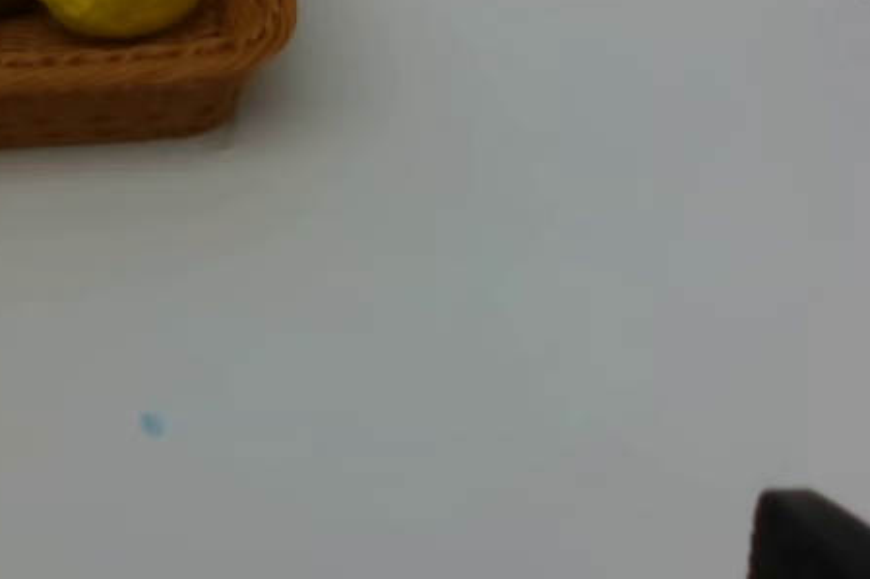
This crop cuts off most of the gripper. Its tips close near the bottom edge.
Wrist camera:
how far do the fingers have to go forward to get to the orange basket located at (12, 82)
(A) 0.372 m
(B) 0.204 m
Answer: A
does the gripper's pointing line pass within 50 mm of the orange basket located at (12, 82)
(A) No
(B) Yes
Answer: A
